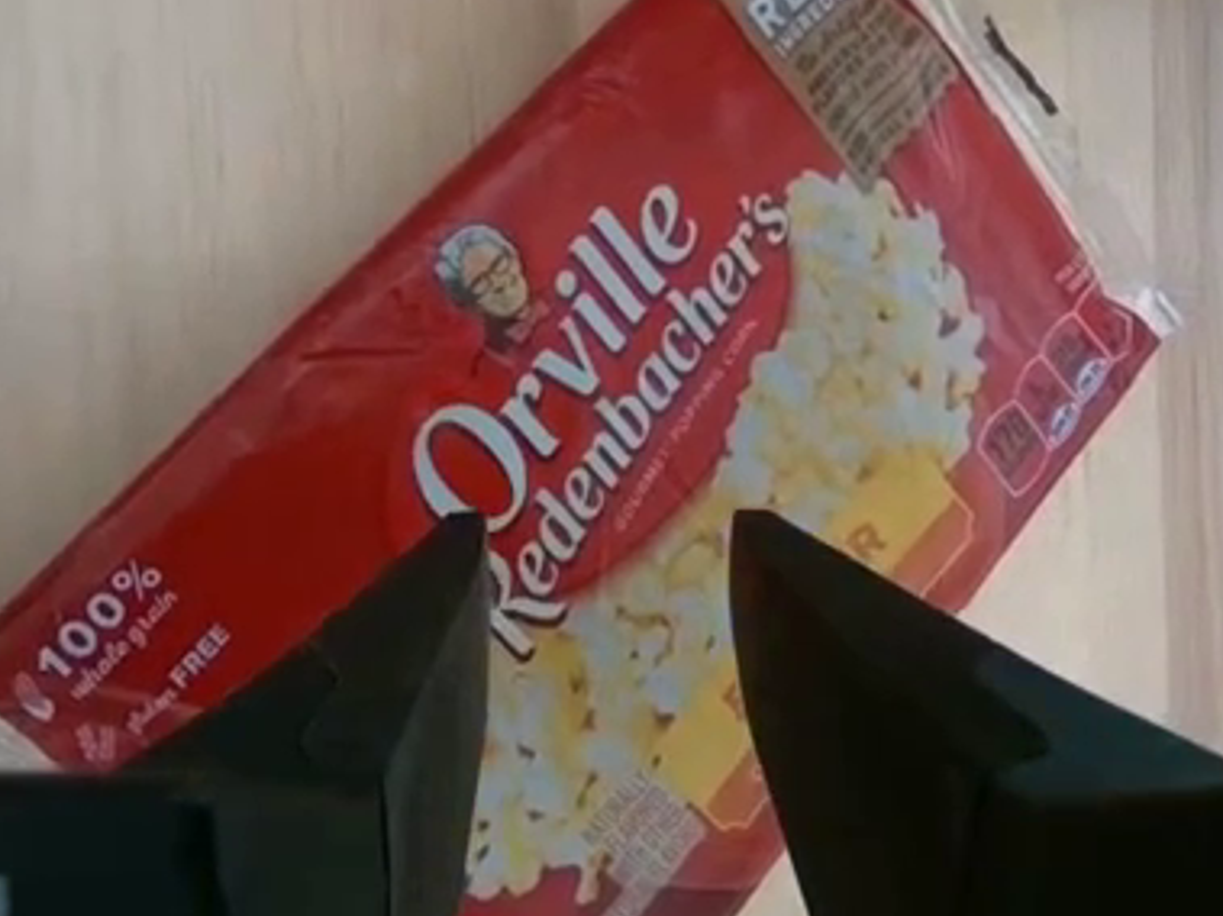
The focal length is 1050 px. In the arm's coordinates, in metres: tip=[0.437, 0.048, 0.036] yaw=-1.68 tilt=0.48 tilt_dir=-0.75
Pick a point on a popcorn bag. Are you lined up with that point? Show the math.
Popcorn bag: at (611, 414)
Going straight down, the gripper lands at: (549, 518)
Gap right in the image ≈ 0.008 m
Gap up in the image ≈ 0.014 m
Image right, in the arm's axes = (cos(yaw), sin(yaw)) = (cos(-1.68), sin(-1.68)) = (-0.109, -0.994)
Image up, in the arm's axes = (-sin(yaw), cos(yaw)) = (0.994, -0.109)
Move = gap right × image right + gap up × image up = 0.008 × (-0.109, -0.994) + 0.014 × (0.994, -0.109) = (0.013, -0.009) m
Target = tip + move = (0.437, 0.048) + (0.013, -0.009) = (0.450, 0.039) m
Distance to move = √(0.013² + (-0.009)²) = 0.016 m
Lined up (within 0.02 m)? 0.016 < 0.02, so yes
